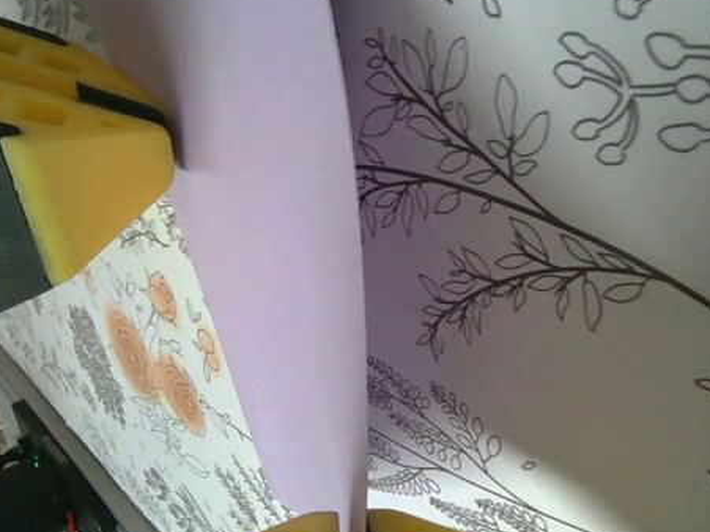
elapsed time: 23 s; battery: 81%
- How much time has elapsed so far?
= So far, 23 seconds have elapsed.
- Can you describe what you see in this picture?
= A plain lilac sheet stands at the gripper's yellow fingertips in front of surfaces printed with leafy branches and orange flowers, with a yellow and black part at the upper left.
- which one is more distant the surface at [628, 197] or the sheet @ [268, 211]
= sheet @ [268, 211]
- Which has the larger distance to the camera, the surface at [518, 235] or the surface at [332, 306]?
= surface at [332, 306]
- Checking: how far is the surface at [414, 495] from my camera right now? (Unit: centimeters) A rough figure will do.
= 12
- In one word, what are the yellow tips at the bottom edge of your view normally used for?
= Gripping
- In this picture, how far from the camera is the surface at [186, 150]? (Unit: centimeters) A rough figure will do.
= 15
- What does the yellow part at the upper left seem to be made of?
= Probably plastic
